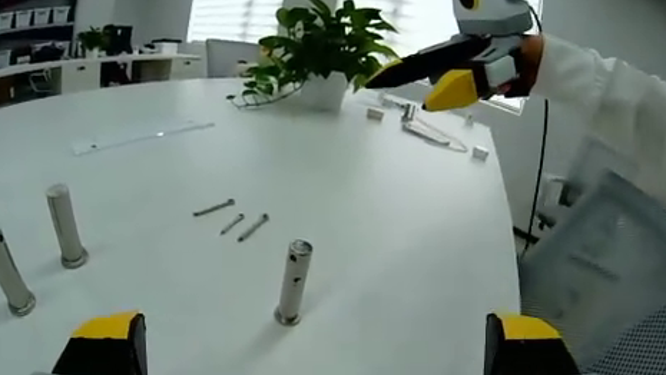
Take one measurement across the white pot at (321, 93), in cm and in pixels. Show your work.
Actual size: about 13.2 cm
Edges: (300, 91), (344, 91)
Size in the image = 344 - 300 = 44 px
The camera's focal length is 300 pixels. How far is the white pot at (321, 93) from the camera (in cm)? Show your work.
Depth = focal length * actual size / size in the image = 300 * 13.2 / 44 = 90.0 cm
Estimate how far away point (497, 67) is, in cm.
19.5
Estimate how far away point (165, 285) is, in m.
0.198
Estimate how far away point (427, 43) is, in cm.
210.4
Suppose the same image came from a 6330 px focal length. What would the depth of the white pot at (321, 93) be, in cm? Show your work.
Depth = focal length * actual size / size in the image = 6330 * 13.2 / 44 = 1899.0 cm
